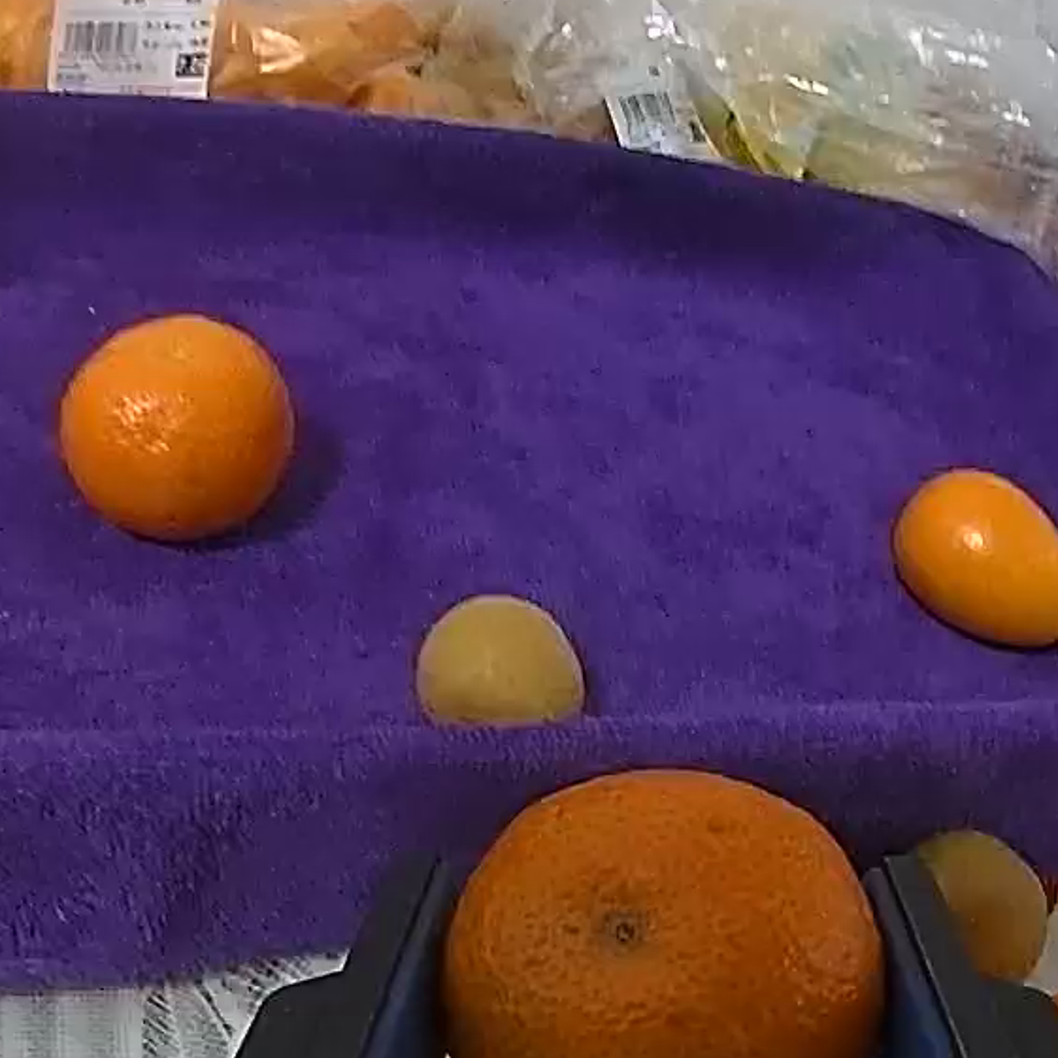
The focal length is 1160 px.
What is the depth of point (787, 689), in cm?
21.3
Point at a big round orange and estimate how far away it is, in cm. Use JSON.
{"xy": [657, 981], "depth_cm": 9.2}
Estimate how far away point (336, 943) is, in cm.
14.6
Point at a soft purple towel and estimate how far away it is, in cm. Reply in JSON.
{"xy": [487, 340], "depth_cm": 27.0}
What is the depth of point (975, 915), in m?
0.164
